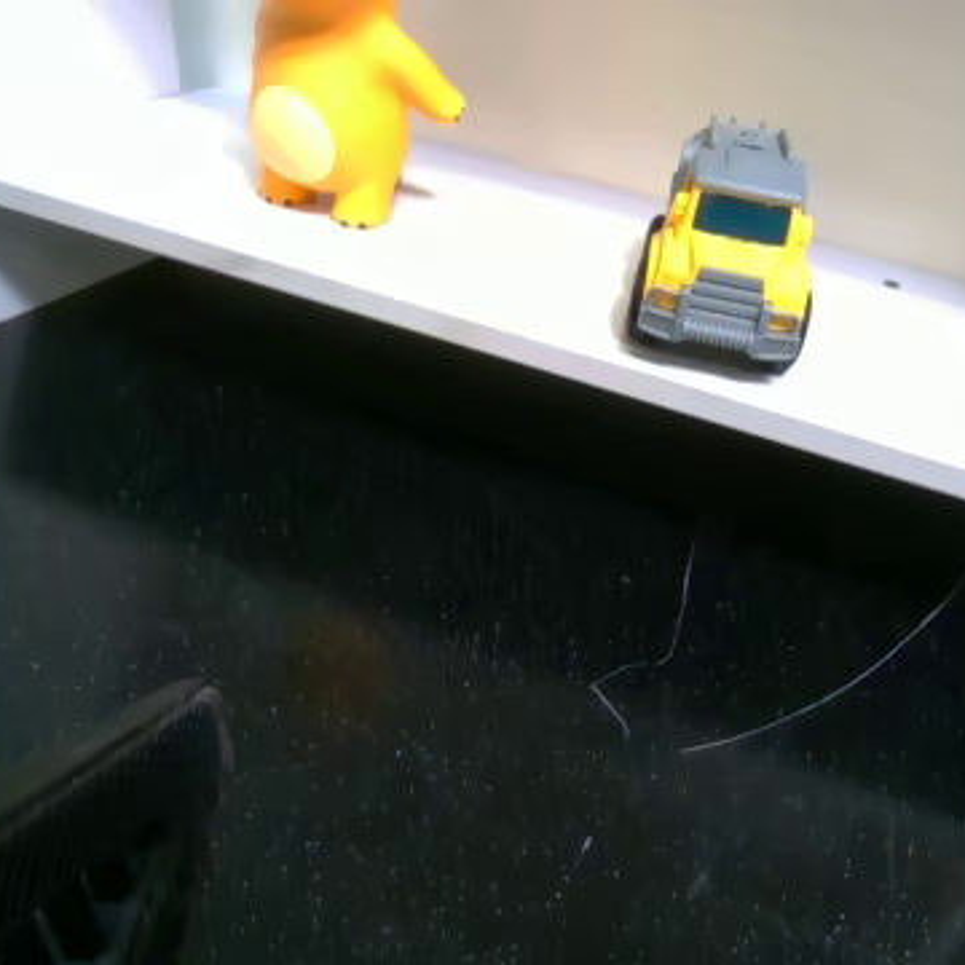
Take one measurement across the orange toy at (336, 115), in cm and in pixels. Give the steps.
Actual size ~ 8.6 cm
Edges: (250, 115), (462, 115)
Size in pixels = 462 - 250 = 212 px
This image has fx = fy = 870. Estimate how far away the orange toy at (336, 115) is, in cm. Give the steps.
Distance from the camera = focal length * actual size / size in pixels = 870 * 8.6 / 212 = 35.3 cm
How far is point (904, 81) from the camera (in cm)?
40.6
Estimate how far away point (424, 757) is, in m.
0.271
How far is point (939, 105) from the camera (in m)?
0.406
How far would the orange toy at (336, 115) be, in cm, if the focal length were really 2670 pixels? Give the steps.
Distance from the camera = focal length * actual size / size in pixels = 2670 * 8.6 / 212 = 108.3 cm
